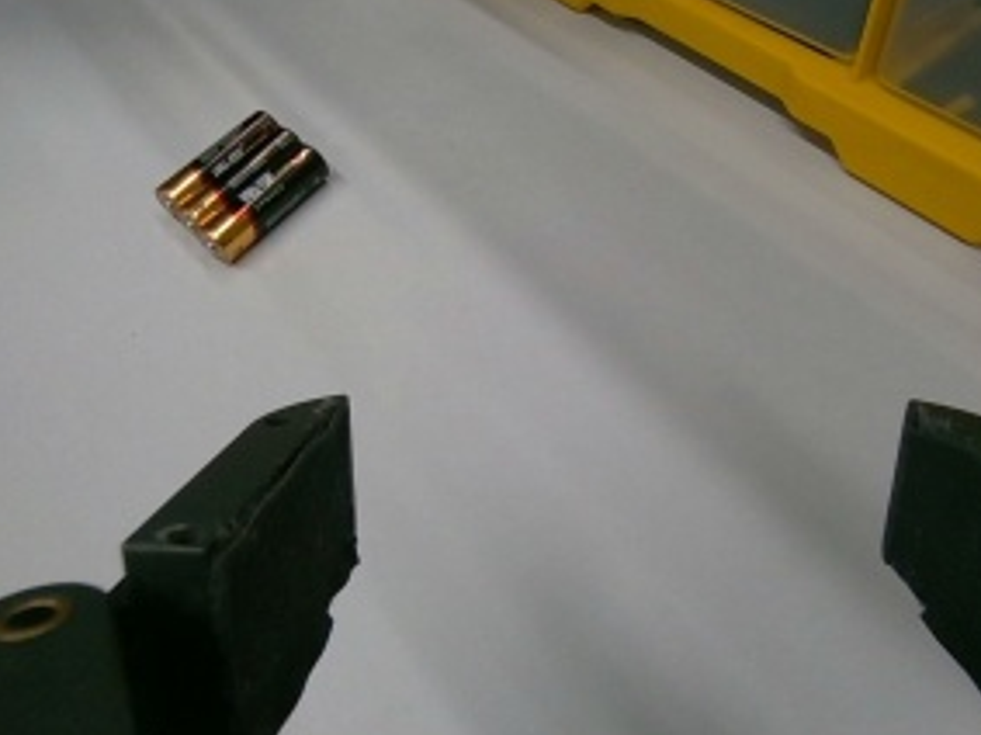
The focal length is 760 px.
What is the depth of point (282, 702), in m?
0.08
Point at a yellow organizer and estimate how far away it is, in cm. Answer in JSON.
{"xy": [916, 147], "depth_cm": 22.5}
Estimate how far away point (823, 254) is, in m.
0.23
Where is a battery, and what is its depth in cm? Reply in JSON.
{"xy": [285, 185], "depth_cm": 25.4}
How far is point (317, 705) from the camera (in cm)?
16.9
